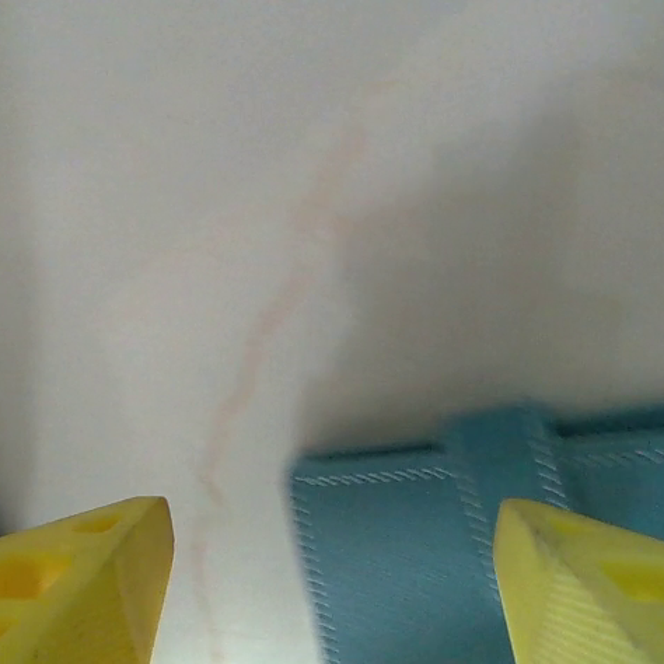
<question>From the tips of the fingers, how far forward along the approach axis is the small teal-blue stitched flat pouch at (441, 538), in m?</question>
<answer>0.015 metres from the fingertips.</answer>
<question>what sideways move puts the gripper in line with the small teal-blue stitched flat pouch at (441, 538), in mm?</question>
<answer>From here, 23 millimetres right.</answer>
